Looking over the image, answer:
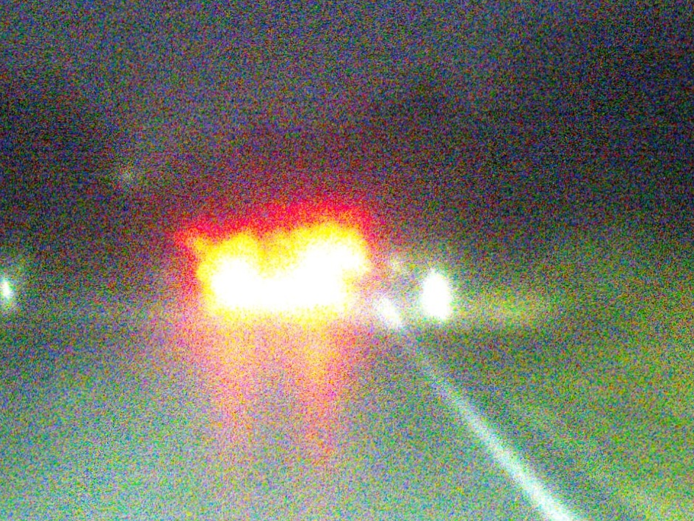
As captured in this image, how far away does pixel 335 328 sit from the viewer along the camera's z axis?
40138mm

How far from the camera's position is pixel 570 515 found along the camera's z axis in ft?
48.3

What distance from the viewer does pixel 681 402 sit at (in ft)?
84.3

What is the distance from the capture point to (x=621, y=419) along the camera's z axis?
22704 mm

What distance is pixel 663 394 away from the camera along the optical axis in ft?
89.6

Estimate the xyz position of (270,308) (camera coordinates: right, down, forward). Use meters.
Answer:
(-1.22, 0.76, 40.19)

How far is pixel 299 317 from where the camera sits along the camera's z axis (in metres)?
40.2

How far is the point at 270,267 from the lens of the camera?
40236 millimetres

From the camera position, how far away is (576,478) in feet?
55.3

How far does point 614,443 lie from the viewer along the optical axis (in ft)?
62.4
